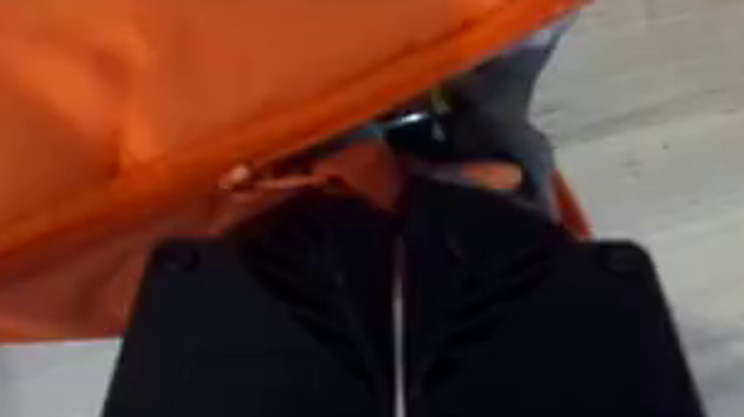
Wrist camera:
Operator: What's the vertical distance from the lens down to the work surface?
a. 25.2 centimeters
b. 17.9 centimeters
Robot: a.
